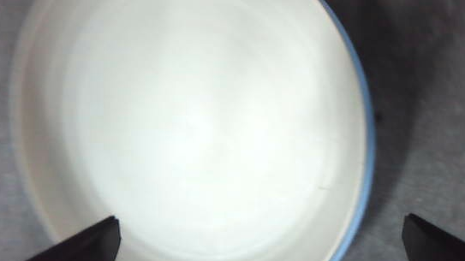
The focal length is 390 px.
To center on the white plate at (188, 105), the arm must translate left.
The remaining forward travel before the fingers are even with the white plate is 0.106 meters.
